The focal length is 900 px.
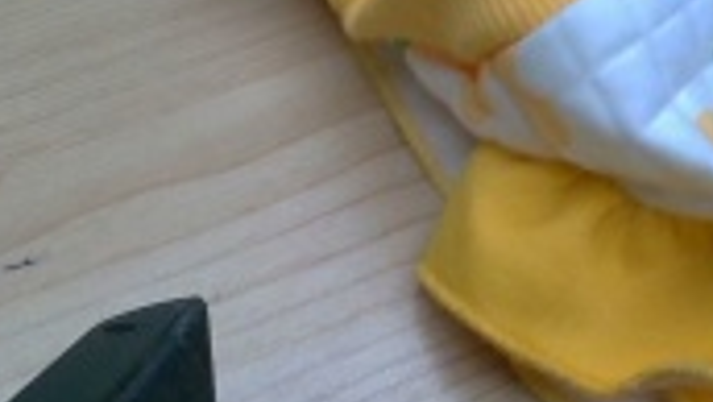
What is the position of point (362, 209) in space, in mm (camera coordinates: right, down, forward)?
(2, 2, 175)

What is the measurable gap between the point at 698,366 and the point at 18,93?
0.467ft

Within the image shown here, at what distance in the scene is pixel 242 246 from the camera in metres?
0.170

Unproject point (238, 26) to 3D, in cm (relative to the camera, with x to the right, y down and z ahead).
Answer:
(-2.5, -3.7, 20.6)

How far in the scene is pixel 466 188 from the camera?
0.156 m

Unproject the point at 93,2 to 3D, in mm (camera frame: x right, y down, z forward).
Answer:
(-57, -43, 211)

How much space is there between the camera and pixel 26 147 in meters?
0.184

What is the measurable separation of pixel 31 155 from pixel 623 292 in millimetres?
115

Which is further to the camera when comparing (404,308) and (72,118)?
(72,118)

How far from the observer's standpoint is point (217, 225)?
0.566ft

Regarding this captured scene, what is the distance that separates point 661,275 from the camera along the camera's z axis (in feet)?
0.475

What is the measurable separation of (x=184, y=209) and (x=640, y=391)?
9.0 centimetres

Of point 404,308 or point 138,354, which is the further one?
point 404,308

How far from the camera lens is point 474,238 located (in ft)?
0.491

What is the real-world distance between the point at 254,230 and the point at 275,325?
21 millimetres

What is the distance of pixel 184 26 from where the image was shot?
0.207 metres

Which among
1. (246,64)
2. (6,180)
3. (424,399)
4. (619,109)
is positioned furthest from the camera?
(246,64)

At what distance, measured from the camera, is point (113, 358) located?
8.3 centimetres

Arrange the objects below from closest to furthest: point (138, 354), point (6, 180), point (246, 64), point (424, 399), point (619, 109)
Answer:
point (138, 354), point (619, 109), point (424, 399), point (6, 180), point (246, 64)

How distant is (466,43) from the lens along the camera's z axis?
0.144 metres
